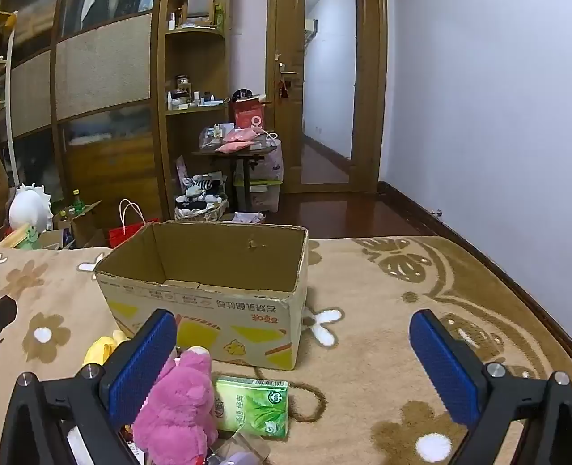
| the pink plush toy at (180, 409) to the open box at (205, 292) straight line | 10.8 centimeters |
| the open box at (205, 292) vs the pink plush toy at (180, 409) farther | the open box |
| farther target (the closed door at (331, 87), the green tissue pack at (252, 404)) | the closed door |
